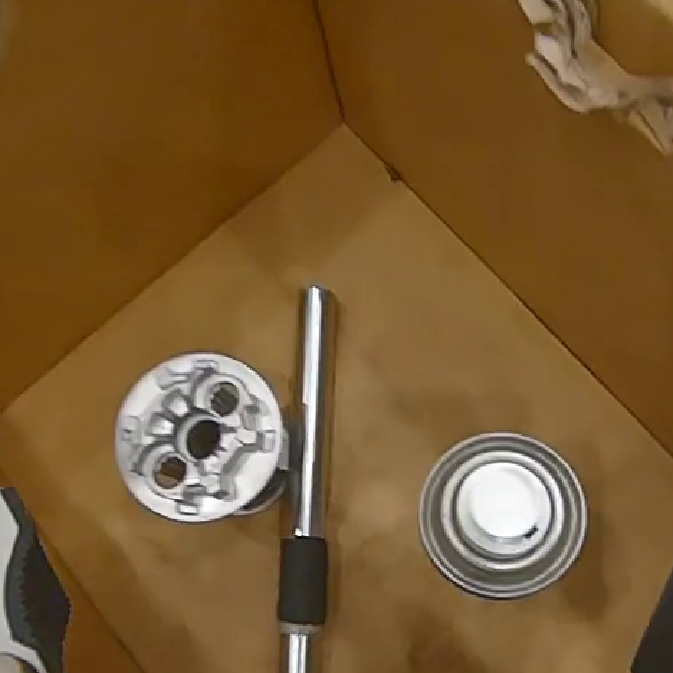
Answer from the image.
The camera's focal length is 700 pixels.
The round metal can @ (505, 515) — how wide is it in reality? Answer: 6.4 centimetres.
